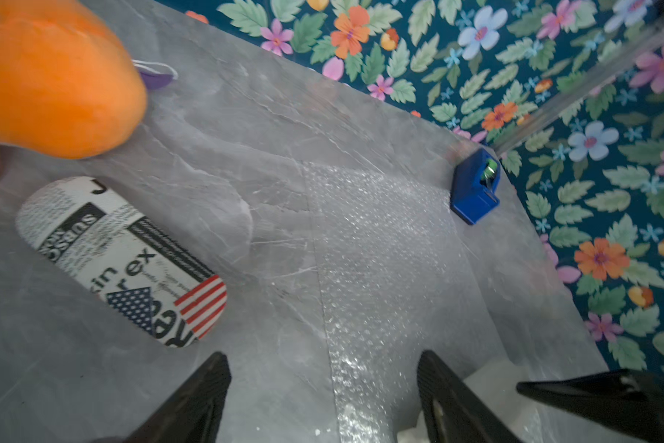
> Could the gripper sweep through the whole left half of the photo and hit the orange plush toy?
yes
> Which edge of the orange plush toy, right or left as the camera sees it, should a person grab to hold it at the end farthest from the gripper?
left
